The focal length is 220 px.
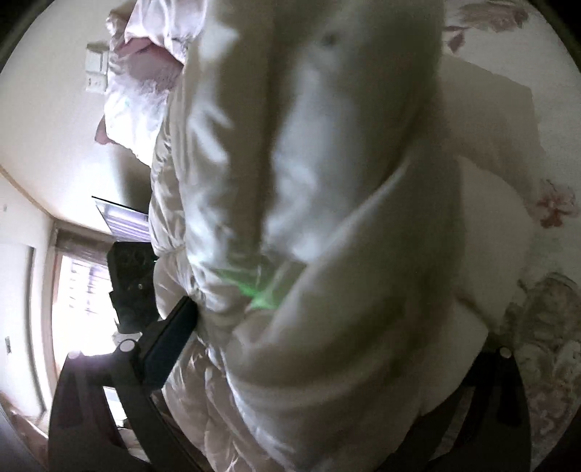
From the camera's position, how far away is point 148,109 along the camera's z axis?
344mm

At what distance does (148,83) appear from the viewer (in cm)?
29.1

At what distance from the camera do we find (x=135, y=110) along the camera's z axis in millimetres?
349

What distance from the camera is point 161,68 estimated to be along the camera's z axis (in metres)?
0.275

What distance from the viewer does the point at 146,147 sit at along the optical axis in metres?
0.461

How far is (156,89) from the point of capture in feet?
1.000

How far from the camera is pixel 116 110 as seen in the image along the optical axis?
0.349 meters
